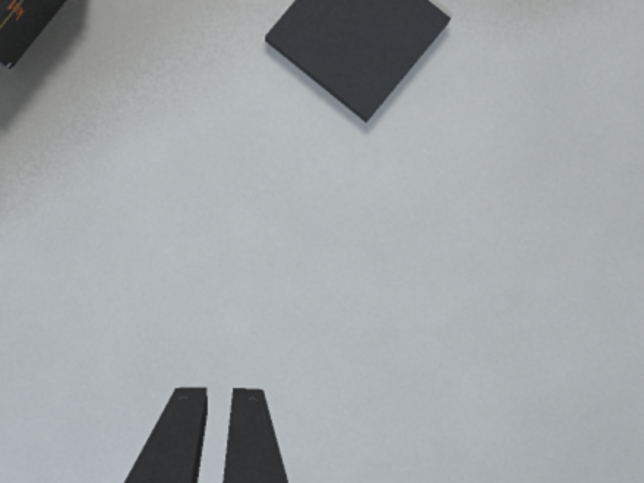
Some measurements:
### At what distance from the camera does the surface at [253, 352] appear? Answer in inches. Leave out the unit.
14

### What's the depth of the tile at [357, 30] in this frame? Answer in inches. Leave out the unit.
15

### How far from the camera would you say the surface at [13, 311] is? Answer in inches. Leave out the unit.
14

### Camera-to-surface at [366, 262] range? Answer in inches. Leave out the unit.
15

### So how far away from us is the surface at [275, 302] in this picture? Answer in inches. Leave out the unit.
15

### Camera distance of the surface at [344, 280]? Answer in inches. Leave out the unit.
15

